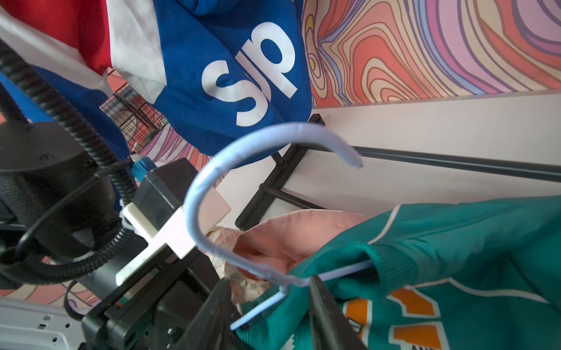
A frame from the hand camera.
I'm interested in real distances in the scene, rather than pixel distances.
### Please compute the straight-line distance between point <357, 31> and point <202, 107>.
Close to 42.8 cm.

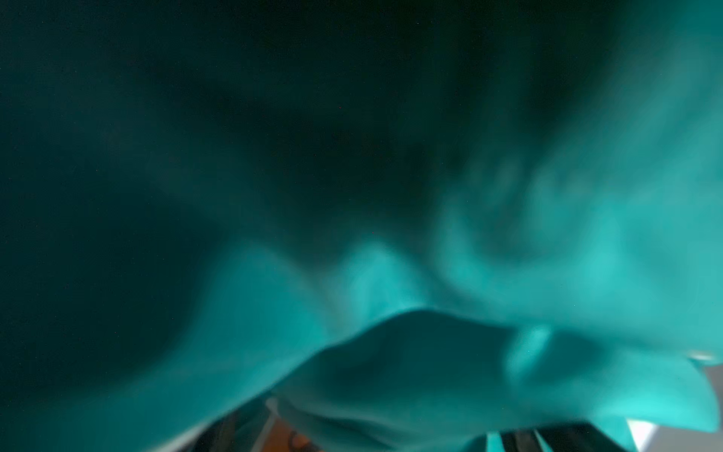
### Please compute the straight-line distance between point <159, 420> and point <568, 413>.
Close to 10.0 cm.

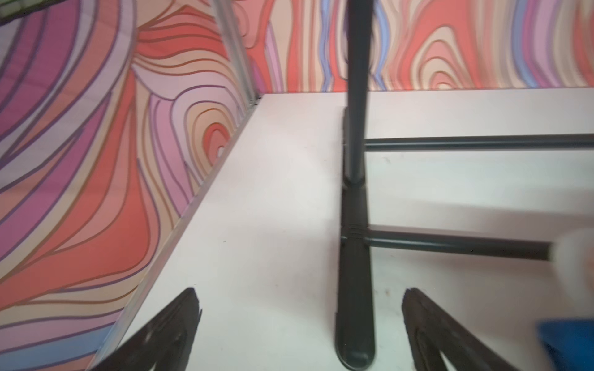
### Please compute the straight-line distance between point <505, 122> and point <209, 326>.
Close to 54.7 cm.

